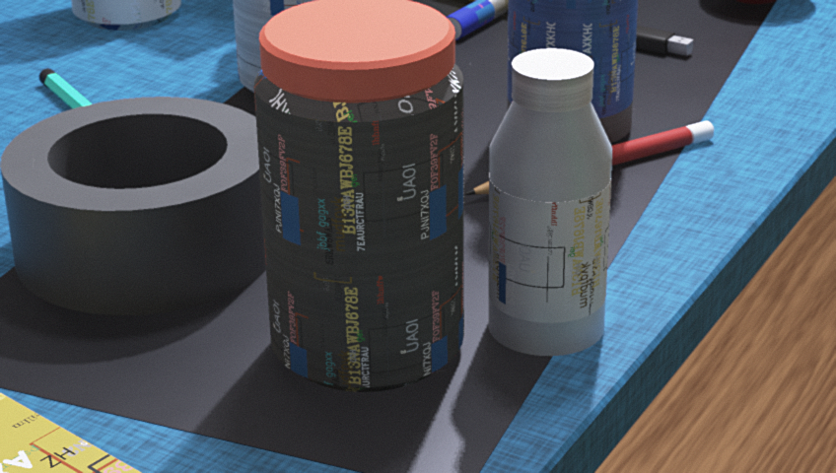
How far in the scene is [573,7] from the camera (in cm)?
77.7

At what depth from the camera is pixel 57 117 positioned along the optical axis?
0.735 meters

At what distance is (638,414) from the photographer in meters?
0.652

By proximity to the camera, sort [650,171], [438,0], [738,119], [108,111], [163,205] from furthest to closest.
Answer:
[438,0]
[738,119]
[650,171]
[108,111]
[163,205]

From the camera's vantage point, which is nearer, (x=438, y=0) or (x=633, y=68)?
(x=633, y=68)

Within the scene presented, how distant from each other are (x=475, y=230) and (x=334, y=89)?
0.189 meters

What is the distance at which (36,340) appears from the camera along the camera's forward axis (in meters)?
0.659

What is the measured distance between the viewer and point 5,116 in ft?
2.815

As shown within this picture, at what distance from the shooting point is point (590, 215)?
24.39 inches

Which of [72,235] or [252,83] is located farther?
[252,83]

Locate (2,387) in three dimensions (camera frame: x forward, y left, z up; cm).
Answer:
(62.9, 15.8, -5.8)

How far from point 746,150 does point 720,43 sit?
5.57 inches

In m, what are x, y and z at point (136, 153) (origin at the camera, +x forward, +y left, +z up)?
(0.745, 0.127, 0.038)

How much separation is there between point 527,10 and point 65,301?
262 millimetres

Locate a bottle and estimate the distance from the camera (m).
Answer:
(549, 209), 0.613 m

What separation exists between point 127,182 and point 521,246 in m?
0.214

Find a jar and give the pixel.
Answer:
[362,191]

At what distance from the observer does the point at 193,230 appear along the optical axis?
2.185ft

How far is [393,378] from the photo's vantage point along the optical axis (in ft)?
2.016
